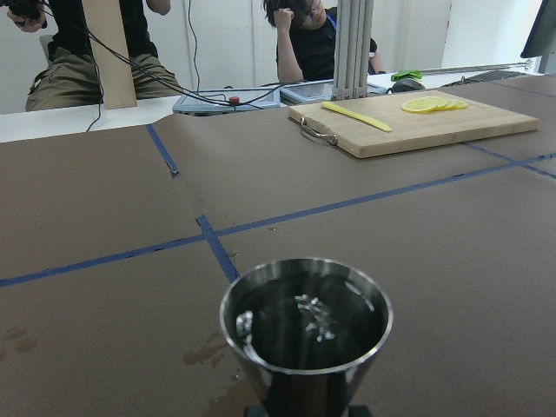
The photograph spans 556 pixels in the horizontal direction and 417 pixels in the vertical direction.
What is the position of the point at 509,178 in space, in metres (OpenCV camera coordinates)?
(0.273, -0.038, 0.476)

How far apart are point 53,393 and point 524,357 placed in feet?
0.906

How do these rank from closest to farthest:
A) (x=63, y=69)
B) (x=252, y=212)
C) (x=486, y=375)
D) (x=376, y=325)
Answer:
1. (x=376, y=325)
2. (x=486, y=375)
3. (x=252, y=212)
4. (x=63, y=69)

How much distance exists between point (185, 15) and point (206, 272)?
242.2cm

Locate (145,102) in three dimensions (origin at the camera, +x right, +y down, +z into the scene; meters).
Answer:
(-0.421, -0.342, 1.281)

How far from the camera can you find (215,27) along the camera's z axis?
8.121ft

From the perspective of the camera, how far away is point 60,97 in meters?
1.303

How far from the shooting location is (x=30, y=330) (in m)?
0.271

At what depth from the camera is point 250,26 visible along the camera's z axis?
2565 mm

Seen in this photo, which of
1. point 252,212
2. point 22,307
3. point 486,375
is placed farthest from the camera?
point 252,212

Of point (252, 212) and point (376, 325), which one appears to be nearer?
point (376, 325)

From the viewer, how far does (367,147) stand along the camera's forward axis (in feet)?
1.732

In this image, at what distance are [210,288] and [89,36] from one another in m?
1.080

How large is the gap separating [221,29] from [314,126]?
2142 mm

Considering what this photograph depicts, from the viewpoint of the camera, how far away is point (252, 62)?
2666mm

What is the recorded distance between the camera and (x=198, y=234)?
0.375 metres

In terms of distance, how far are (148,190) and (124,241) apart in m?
0.110

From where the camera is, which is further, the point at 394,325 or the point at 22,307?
the point at 22,307

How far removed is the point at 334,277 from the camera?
189 millimetres

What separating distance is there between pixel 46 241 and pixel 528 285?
0.407 m

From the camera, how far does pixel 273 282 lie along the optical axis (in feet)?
0.619

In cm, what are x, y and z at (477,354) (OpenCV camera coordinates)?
(12.1, 8.8, 24.5)

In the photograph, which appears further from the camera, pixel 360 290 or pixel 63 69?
pixel 63 69
